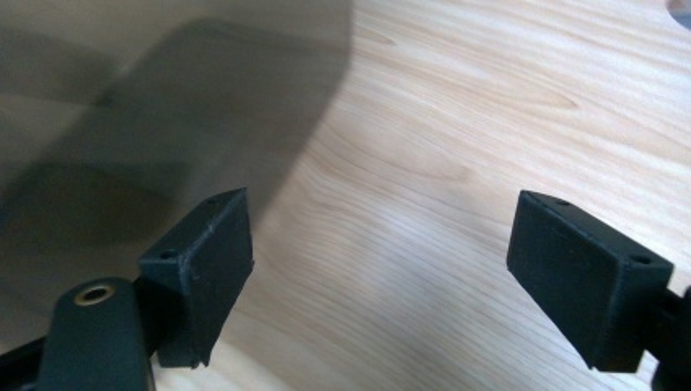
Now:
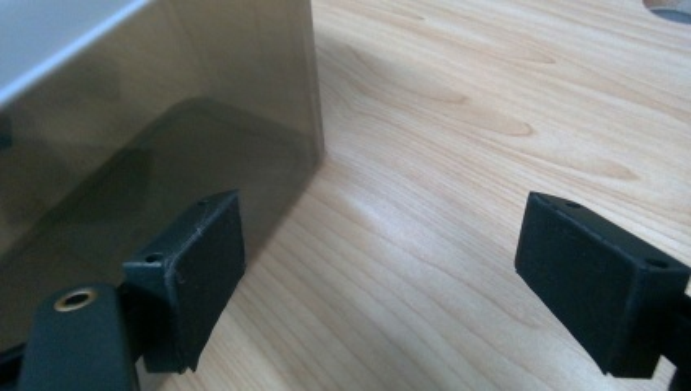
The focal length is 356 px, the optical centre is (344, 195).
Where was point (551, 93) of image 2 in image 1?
[580, 157]
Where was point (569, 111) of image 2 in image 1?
[610, 186]
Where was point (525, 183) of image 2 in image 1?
hidden
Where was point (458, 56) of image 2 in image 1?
[448, 101]
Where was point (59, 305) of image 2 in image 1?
on the gripper
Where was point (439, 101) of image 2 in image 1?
[431, 178]
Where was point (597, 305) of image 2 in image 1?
on the gripper
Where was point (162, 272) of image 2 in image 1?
on the gripper
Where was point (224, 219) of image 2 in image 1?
on the gripper
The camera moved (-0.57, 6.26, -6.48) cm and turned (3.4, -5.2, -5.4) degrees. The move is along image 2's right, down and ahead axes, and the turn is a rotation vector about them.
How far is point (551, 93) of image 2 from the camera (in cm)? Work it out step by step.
Match in image 1: (580, 157)
Lens distortion: small
Corrected for the turn = (580, 157) rotated by (-3.4, 5.2, 5.4) degrees = (631, 202)
Parallax in y = 202 - 93 = 109 px
Pixels from centre = 202 - 195 = 7 px
Depth = (focal length * move down - pixels from centre * move ahead) / parallax = (356 * 6.26 - 7 * (-6.48)) / 109 = (2228.56 - (-45.36)) / 109 = 2273.92 / 109 = 20.9 cm
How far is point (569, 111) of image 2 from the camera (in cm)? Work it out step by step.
Match in image 1: (610, 186)
Lens distortion: small
Corrected for the turn = (610, 186) rotated by (-3.4, 5.2, 5.4) degrees = (663, 236)
Parallax in y = 236 - 111 = 125 px
Pixels from centre = 236 - 195 = 41 px
Depth = (focal length * move down - pixels from centre * move ahead) / parallax = (356 * 6.26 - 41 * (-6.48)) / 125 = (2228.56 - (-265.68)) / 125 = 2494.24 / 125 = 20.0 cm
